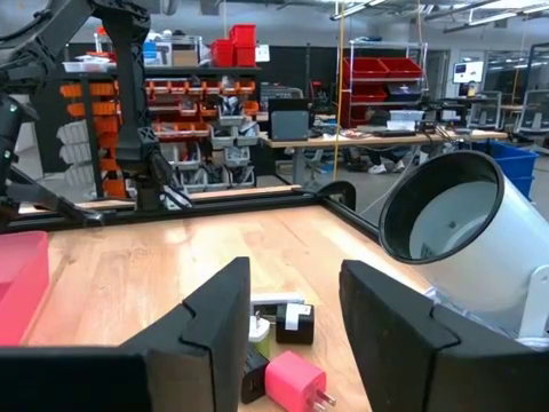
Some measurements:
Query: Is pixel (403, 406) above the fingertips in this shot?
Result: No.
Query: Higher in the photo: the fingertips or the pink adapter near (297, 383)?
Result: The fingertips.
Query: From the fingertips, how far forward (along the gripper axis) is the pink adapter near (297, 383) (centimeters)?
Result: About 12.0 cm.
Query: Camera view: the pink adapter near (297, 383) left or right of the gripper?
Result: Right.
